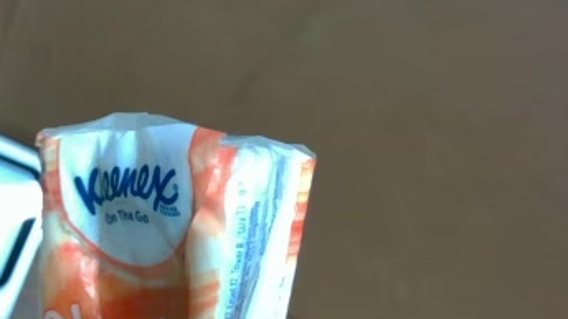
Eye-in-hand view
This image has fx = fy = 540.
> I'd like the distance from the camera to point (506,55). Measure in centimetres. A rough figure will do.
27 cm
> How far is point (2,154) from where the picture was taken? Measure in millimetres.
307 mm
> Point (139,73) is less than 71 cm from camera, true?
yes
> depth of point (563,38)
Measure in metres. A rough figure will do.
0.26 m
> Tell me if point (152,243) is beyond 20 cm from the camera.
no
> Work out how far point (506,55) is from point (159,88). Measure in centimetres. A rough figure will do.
20 cm
